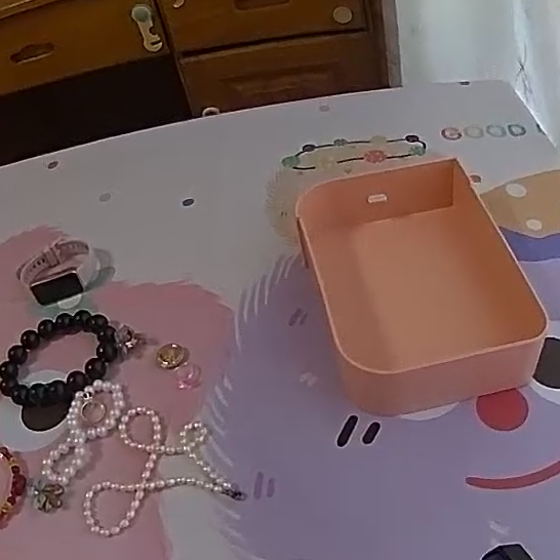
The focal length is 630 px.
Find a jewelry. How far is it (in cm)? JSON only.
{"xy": [112, 338], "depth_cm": 48.8}
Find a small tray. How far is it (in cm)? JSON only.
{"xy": [437, 316], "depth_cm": 43.7}
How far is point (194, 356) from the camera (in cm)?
46.8
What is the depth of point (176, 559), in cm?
37.4
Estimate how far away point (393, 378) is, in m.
0.372
